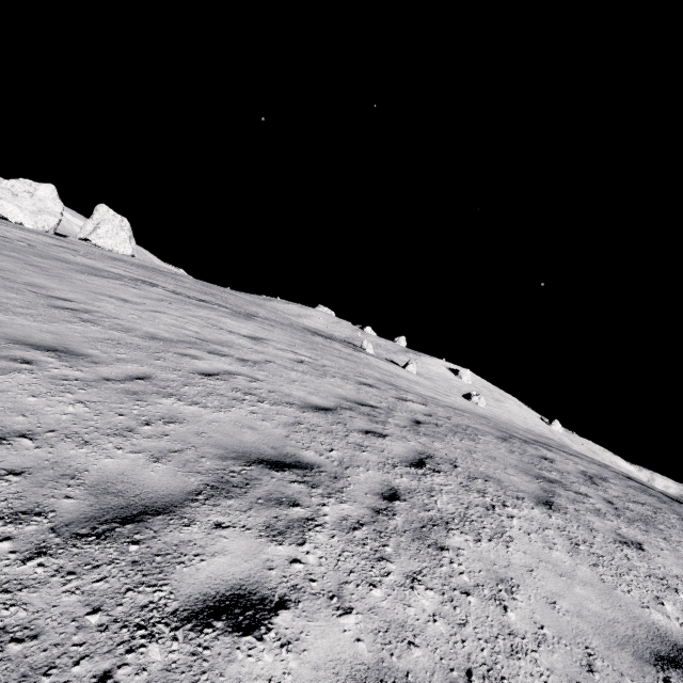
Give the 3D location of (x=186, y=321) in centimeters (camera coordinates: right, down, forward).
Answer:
(-476, -61, 1048)

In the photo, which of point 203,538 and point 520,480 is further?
point 520,480

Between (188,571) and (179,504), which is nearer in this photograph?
(188,571)

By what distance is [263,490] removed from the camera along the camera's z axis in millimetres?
3535

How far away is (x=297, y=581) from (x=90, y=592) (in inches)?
52.3

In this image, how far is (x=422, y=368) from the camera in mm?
69938

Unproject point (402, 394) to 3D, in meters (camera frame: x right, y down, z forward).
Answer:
(1.98, 1.71, 11.04)

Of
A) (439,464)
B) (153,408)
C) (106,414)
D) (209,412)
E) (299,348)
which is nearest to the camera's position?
(106,414)

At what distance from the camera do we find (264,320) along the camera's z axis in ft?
57.5

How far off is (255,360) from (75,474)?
5.95 meters

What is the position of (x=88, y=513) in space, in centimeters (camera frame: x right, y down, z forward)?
(-192, 131, 259)

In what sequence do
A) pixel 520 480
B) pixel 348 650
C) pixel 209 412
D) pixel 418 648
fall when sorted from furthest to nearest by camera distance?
pixel 520 480
pixel 209 412
pixel 418 648
pixel 348 650

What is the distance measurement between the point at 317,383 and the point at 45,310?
6.01 m

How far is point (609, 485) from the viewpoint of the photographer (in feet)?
28.7

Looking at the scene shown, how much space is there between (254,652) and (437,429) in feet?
22.0

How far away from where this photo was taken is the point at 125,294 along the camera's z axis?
1156 cm

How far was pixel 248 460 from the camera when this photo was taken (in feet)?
13.2

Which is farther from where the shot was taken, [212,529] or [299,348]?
[299,348]

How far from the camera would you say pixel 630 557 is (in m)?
4.61

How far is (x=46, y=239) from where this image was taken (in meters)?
19.2

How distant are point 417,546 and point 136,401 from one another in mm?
3875

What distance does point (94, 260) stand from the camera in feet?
57.9

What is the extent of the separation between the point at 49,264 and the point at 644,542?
1795cm
